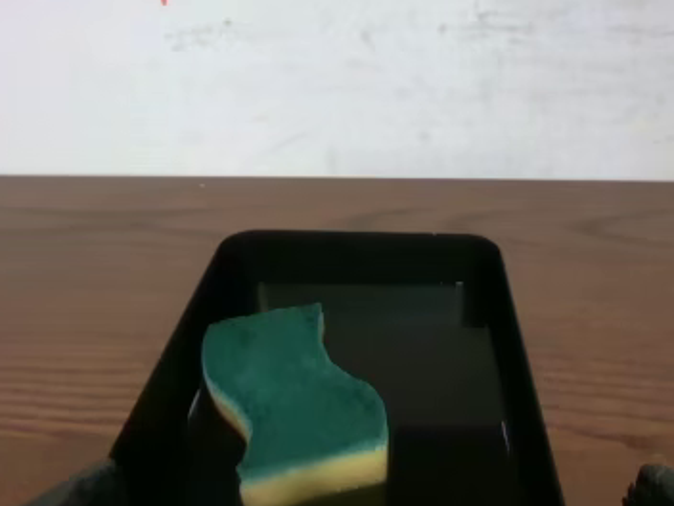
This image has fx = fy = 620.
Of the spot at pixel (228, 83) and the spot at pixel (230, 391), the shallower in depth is the spot at pixel (230, 391).
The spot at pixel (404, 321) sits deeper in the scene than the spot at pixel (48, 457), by 8 centimeters.
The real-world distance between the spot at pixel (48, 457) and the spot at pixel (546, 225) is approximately 39 centimeters.
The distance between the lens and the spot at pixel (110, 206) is 57 centimeters.
